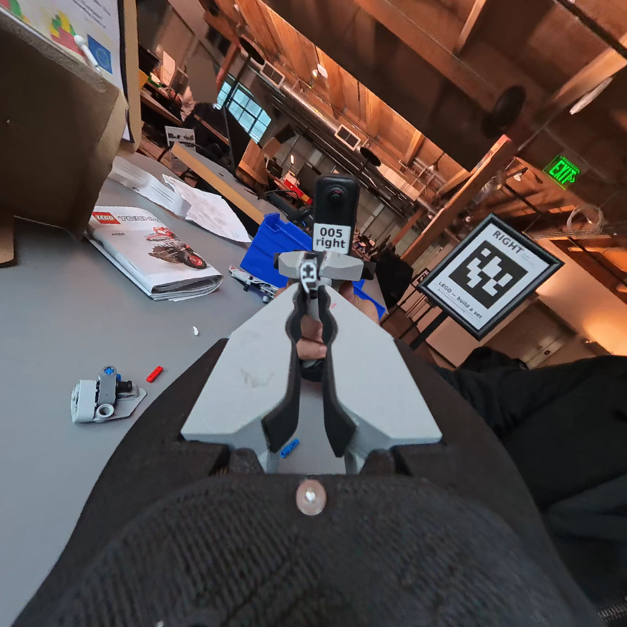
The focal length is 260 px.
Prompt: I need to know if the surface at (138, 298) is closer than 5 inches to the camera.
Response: no

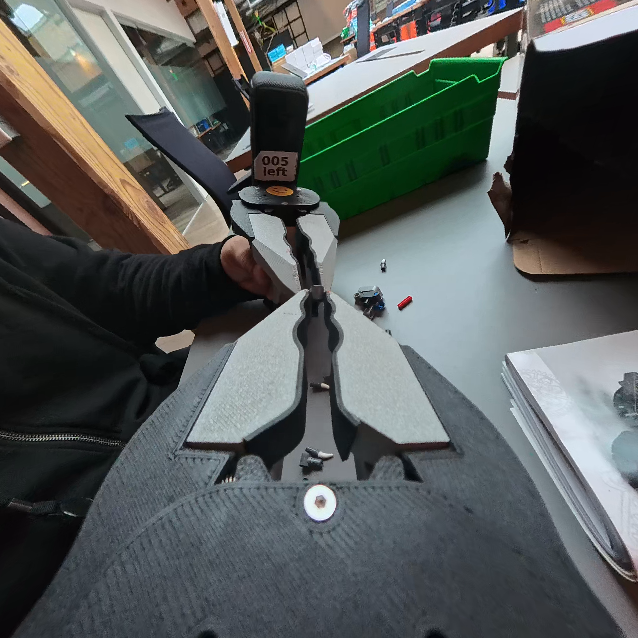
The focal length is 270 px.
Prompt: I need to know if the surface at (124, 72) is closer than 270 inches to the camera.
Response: yes

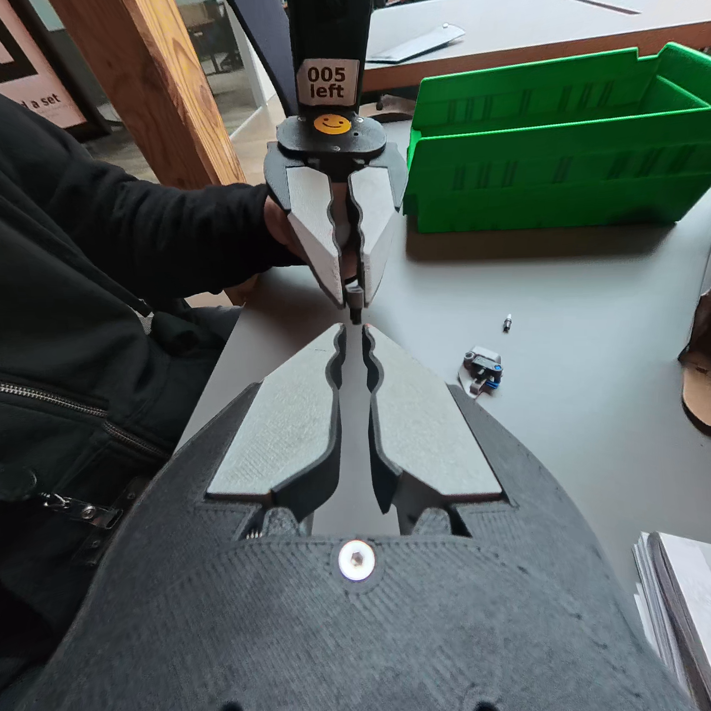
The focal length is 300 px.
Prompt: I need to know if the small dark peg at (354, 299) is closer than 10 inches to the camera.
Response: yes

